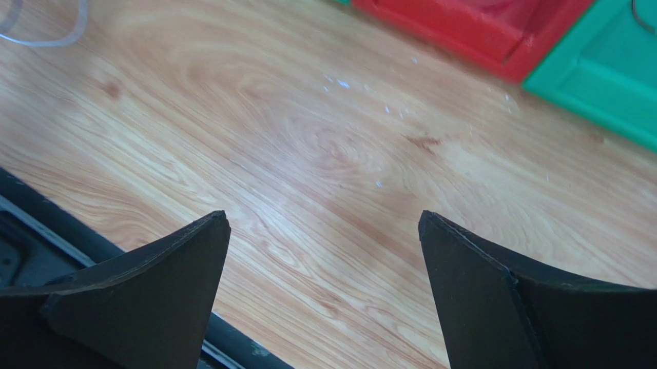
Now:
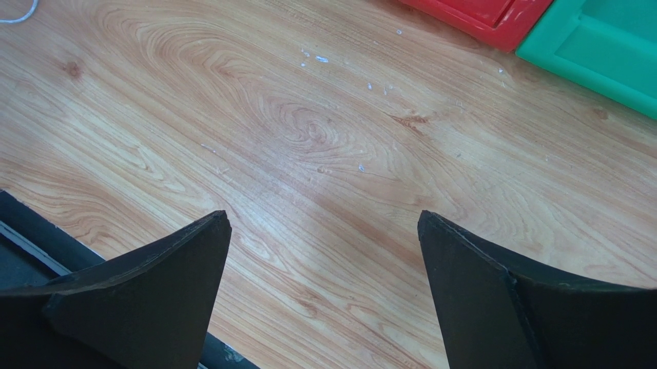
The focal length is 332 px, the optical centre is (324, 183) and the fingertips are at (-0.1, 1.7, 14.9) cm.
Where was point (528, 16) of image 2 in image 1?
[533, 56]
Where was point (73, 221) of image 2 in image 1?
[113, 228]
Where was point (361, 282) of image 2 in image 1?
[378, 286]
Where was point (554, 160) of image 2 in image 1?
[554, 179]
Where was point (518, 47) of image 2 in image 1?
[524, 82]
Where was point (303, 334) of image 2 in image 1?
[325, 333]
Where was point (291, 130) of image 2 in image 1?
[314, 148]
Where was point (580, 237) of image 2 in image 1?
[576, 248]
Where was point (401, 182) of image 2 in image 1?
[415, 197]
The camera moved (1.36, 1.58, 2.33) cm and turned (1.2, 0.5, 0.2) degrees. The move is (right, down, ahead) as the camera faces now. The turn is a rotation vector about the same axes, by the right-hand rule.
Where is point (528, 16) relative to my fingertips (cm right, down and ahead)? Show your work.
Match in image 1: (533, 56)
Lens distortion: small
Corrected for the turn = (533, 56) rotated by (-1.2, -0.5, -0.2) degrees = (527, 64)
Shift in y = 64 − 16 = 48 px
Pixels from centre = 64 − 183 = -119 px
Depth = (focal length × move down − pixels from centre × move ahead) ÷ shift = (332 × 1.58 − (-119) × 2.33) ÷ 48 = (524.56 − (-277.27)) ÷ 48 = 801.83 ÷ 48 = 16.7 cm
Right of the camera ≈ 10.4 cm
Down from the camera ≈ -8.5 cm
Offset = (right, down, depth) − fingertips = (10.4, -8.5, 16.7) − (-0.1, 1.7, 14.9) = (10.5, -10.2, 1.8) cm
Between the fingers? no
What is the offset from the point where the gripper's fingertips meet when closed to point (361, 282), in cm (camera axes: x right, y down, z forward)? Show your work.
Match in image 1: (378, 286)
Lens distortion: small
Corrected for the turn = (378, 286) rotated by (-1.2, -0.5, -0.2) degrees = (376, 293)
Shift in x = 376 − 361 = 15 px
Pixels from centre = 376 − 324 = 52 px
Depth = (focal length × move right − pixels from centre × move ahead) ÷ shift = (332 × 1.36 − 52 × 2.33) ÷ 15 = (451.52 − 121.16) ÷ 15 = 330.36 ÷ 15 = 22.0 cm
Right of the camera = (x − centre x) × depth ÷ focal length = (361 − 324) × 22.0 ÷ 332 = 2.5 cm
Down from the camera = (y − centre y) × depth ÷ focal length = (282 − 183) × 22.0 ÷ 332 = 6.6 cm
Offset = (right, down, depth) − fingertips = (2.5, 6.6, 22.0) − (-0.1, 1.7, 14.9) = (2.6, 4.9, 7.1) cm
Between the fingers? no
